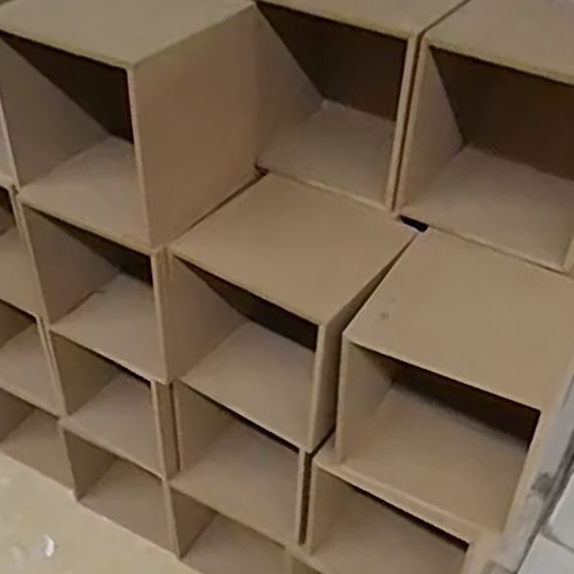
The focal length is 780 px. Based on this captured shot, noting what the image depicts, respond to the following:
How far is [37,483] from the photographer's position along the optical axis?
72.1 centimetres

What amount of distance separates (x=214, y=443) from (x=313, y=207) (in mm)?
218

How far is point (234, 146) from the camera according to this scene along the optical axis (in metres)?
0.499

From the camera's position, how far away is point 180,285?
49.1cm

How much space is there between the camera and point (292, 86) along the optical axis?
52.9cm

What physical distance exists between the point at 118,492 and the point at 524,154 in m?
0.467

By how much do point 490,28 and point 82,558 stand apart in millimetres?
527

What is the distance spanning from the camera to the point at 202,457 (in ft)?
1.999

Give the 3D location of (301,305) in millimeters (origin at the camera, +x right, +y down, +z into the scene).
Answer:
(8, 10, 426)

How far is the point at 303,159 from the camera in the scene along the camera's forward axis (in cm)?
61.8

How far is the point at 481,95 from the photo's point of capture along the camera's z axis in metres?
0.515

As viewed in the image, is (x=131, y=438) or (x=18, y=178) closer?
(x=18, y=178)

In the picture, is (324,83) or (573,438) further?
(573,438)

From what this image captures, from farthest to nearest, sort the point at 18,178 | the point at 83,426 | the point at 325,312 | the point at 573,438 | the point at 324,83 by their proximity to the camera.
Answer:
the point at 573,438 > the point at 83,426 > the point at 324,83 > the point at 18,178 > the point at 325,312

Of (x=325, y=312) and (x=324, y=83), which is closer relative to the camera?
(x=325, y=312)

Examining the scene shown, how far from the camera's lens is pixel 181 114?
44.5 centimetres

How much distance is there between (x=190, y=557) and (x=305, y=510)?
8.05 inches

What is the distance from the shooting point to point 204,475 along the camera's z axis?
61.0cm

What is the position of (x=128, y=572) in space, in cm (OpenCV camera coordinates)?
(-13.6, 24.6, 65.7)

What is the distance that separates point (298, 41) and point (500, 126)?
0.144m

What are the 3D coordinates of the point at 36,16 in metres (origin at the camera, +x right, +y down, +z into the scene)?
(-0.148, -0.159, 0.473)

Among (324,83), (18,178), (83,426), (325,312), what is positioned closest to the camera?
(325,312)

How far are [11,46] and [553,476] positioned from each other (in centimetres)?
61.0
